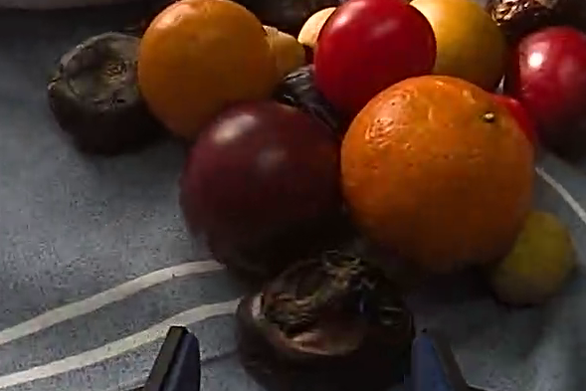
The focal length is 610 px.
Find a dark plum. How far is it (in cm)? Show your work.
Location: (263, 185)
Edge pixels: (186, 224), (338, 145)
Span in pixels = sqrt((338 - 186)**2 + (224 - 145)**2) = 171 px
Physical span ~ 3.9 cm
Distance from the camera = focal length * physical span / span in pixels = 610 * 3.9 / 171 = 13.9 cm
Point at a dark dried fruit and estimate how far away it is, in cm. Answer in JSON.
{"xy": [325, 327], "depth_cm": 12.1}
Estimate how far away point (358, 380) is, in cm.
12.2
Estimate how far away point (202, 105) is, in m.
0.154
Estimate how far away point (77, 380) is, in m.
0.132
